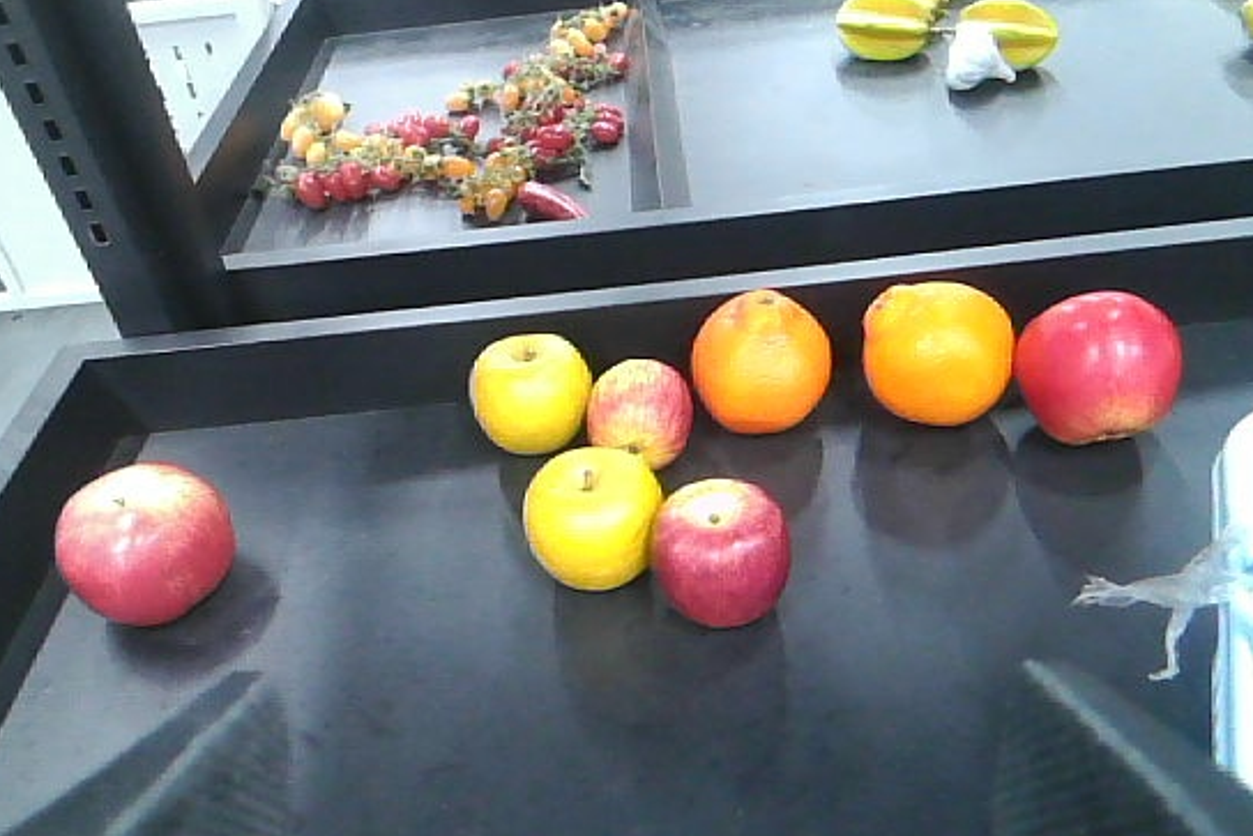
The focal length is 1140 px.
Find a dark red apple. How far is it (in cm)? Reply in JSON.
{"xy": [146, 535], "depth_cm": 62.8}
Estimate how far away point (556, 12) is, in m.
1.409
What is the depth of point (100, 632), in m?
0.669
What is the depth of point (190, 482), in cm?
65.9
